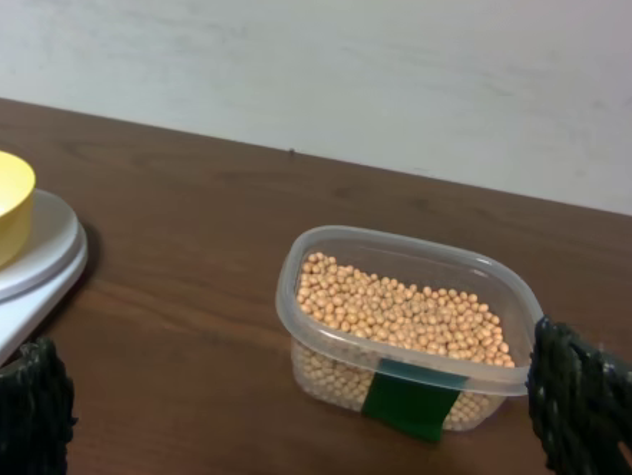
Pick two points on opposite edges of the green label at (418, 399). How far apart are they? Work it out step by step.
True size ~ 4.7 cm
Endpoints: (373, 382), (449, 411)
Apparent size = sqrt((449 - 373)**2 + (411 - 382)**2) = 81 px
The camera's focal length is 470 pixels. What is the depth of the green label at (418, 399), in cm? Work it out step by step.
Distance from the camera = focal length * true size / apparent size = 470 * 4.7 / 81 = 27.3 cm
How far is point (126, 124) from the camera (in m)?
0.636
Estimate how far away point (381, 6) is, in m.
0.523
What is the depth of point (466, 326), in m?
0.301
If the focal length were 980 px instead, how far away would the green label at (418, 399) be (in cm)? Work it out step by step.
Distance from the camera = focal length * true size / apparent size = 980 * 4.7 / 81 = 56.9 cm
